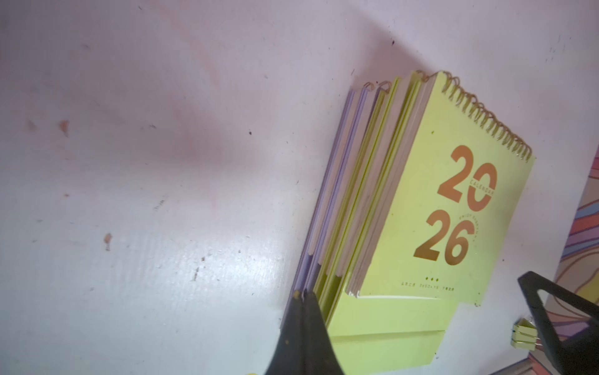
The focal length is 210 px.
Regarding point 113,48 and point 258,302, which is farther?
point 258,302

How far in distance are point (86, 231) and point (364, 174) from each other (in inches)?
6.95

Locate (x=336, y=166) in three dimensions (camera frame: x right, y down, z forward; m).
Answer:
(0.030, -0.015, 0.173)

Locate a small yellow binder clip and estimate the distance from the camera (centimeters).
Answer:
(523, 335), 41.0 centimeters

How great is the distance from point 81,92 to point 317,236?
0.17 meters

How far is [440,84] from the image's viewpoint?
0.409 ft

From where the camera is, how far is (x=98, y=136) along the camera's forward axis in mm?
118

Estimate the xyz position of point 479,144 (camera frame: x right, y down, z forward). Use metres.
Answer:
(0.130, -0.027, 0.151)

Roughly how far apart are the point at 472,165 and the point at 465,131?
28 millimetres

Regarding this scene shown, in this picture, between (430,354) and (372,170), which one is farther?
(430,354)

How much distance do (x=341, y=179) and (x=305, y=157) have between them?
0.109ft

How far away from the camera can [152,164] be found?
0.13 m

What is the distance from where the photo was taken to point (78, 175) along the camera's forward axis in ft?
0.38

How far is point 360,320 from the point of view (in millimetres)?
155

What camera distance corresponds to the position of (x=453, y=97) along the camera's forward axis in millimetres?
131

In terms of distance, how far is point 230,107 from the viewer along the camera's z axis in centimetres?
14.2

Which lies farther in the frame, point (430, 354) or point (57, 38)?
point (430, 354)

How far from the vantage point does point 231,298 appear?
6.56 inches
